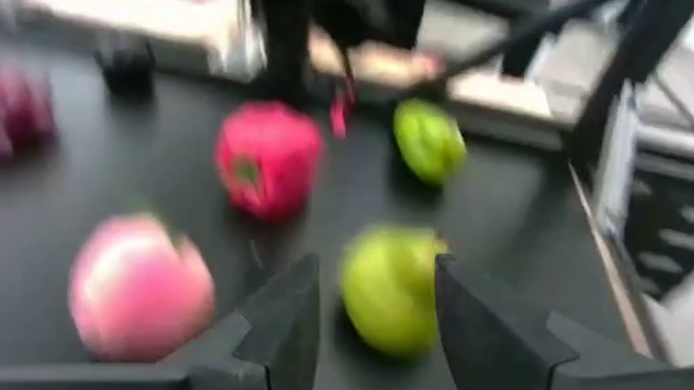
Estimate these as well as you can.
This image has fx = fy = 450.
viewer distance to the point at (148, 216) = 35.6 cm.
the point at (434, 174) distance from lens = 43.4 cm.
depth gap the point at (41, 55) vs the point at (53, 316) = 20.9 cm.
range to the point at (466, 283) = 8.7 cm.
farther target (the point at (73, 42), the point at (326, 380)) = The point at (73, 42).
